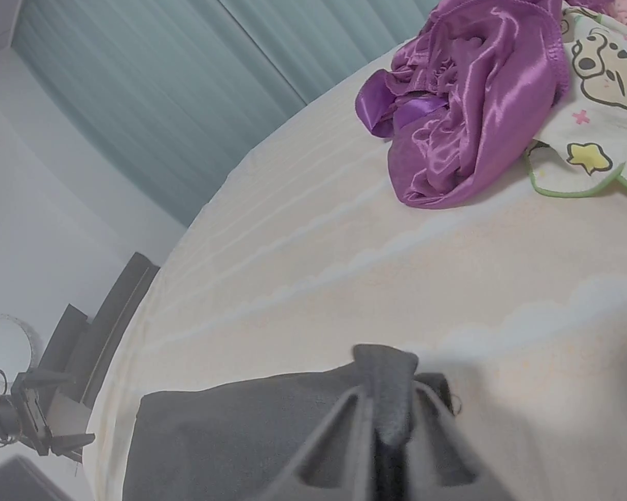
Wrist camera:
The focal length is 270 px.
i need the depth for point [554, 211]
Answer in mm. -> Around 93 millimetres.
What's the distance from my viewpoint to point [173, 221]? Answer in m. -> It's about 2.378 metres away.
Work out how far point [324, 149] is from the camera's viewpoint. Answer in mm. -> The camera is 423 millimetres from point [324, 149].
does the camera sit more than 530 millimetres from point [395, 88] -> no
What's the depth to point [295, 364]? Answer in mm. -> Point [295, 364] sits about 163 millimetres away.
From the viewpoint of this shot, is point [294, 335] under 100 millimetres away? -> no
